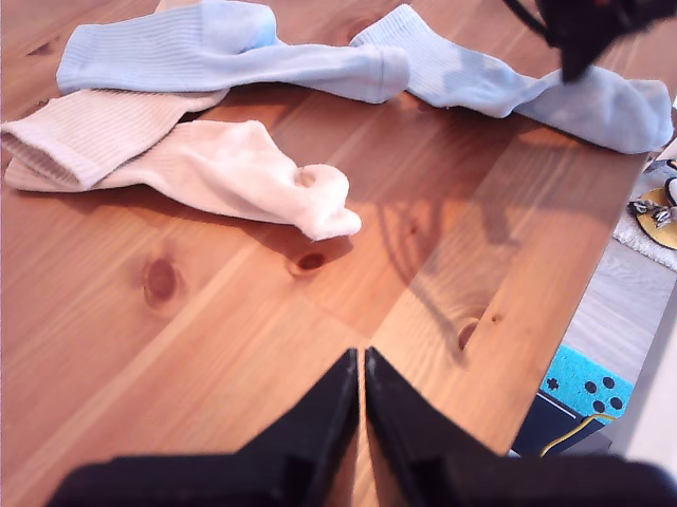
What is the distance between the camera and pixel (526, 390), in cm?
25.1 cm.

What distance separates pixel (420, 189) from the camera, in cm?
31.3 cm.

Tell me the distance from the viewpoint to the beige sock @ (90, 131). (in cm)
29.3 cm.

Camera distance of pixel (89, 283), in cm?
26.5 cm.

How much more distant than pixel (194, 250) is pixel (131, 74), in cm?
4.6 cm.

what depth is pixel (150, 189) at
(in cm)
29.9 cm.

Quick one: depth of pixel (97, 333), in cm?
25.1 cm.

